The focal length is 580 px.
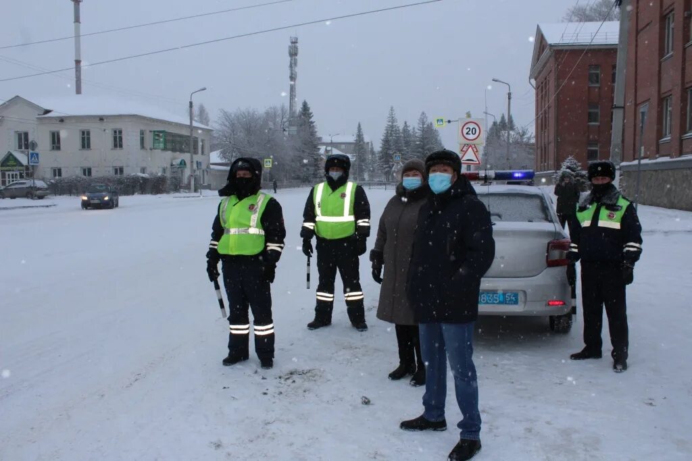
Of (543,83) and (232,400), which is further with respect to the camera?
(543,83)

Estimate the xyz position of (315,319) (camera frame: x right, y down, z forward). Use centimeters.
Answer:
(-34, 102, 659)

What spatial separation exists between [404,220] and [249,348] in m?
2.18

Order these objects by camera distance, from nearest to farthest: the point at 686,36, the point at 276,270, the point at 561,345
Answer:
the point at 561,345 < the point at 276,270 < the point at 686,36

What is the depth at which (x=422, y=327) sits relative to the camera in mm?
3834

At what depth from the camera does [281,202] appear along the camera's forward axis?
125ft

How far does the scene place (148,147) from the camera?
59.1 meters

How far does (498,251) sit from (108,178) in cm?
4905

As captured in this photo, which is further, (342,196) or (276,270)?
(276,270)

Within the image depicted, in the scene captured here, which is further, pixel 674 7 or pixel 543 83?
pixel 543 83

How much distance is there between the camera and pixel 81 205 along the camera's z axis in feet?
105

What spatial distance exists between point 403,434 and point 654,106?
25.2 m

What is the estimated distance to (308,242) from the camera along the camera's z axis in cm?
648

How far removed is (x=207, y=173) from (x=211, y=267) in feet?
224

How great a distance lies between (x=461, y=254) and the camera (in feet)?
11.6

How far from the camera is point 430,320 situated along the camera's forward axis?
3.61 metres

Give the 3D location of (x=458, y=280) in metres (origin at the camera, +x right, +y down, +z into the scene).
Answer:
(0.67, 0.30, 3.43)

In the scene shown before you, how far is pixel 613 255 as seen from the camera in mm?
5066

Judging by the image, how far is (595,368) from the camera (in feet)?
17.1

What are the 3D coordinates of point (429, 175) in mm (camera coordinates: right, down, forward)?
(532, -353, 3672)

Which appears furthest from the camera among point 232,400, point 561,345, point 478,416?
point 561,345

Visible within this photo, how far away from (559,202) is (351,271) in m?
9.10

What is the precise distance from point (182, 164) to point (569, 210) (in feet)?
166
